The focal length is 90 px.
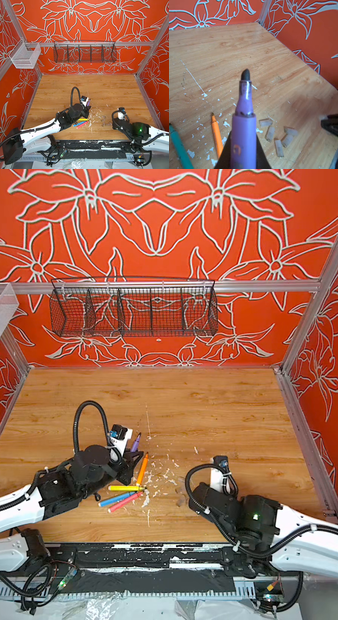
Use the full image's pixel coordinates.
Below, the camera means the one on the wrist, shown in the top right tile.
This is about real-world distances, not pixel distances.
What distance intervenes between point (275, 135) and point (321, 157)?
137mm

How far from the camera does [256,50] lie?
50.0cm

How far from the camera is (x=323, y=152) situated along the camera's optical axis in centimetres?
31.6

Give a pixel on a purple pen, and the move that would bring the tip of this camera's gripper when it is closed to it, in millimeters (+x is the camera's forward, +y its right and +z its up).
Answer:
(244, 102), offset (-40, 9, 38)

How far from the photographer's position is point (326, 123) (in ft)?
0.716

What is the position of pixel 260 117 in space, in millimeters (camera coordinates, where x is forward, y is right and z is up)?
(305, 20, -97)

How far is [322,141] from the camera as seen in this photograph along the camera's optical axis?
0.335 meters

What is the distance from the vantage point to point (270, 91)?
0.377m

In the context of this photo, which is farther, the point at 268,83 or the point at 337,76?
the point at 337,76

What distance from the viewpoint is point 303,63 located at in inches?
22.47

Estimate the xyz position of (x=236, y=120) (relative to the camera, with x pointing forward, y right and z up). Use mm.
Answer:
(53, -10, -19)

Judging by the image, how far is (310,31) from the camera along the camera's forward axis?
58.0 centimetres

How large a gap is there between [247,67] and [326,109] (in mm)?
348

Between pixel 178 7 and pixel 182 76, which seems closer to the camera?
pixel 182 76

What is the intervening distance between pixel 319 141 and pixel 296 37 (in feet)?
1.785

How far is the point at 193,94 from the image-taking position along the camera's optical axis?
269 mm

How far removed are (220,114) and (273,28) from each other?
27.39 inches

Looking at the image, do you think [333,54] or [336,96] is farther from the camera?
[333,54]
